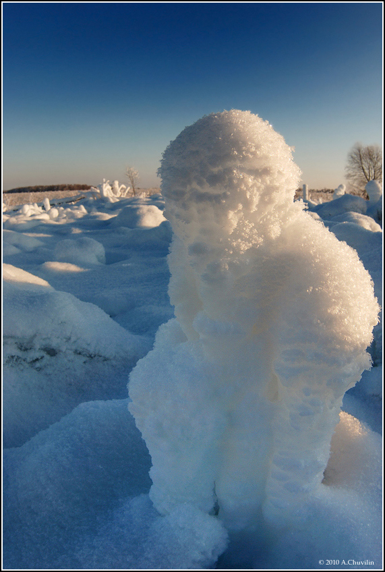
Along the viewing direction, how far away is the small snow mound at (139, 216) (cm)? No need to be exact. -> 321
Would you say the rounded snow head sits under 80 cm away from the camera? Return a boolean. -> true
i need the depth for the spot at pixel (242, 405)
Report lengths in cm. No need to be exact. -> 44
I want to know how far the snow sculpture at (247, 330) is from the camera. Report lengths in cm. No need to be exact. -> 43
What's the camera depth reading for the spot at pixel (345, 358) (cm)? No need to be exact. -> 39
